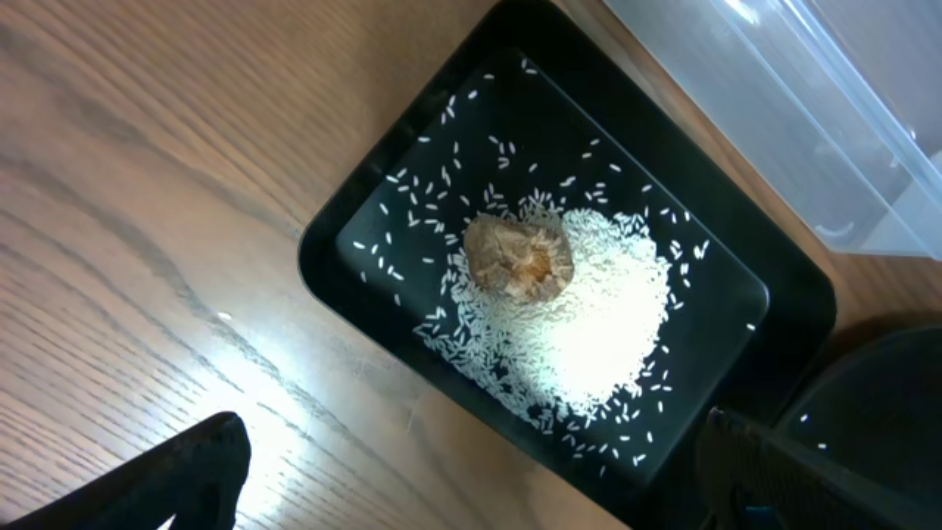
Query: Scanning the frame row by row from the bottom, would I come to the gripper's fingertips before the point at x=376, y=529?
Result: No.
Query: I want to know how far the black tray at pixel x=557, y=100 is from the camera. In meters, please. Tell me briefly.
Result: 0.283m or so.
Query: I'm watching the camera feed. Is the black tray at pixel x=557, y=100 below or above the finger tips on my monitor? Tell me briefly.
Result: The black tray at pixel x=557, y=100 appears above the finger tips in the frame.
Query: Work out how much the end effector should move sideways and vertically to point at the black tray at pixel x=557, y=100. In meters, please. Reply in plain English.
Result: 0.049m to the right and 0.035m up in the end effector's frame.
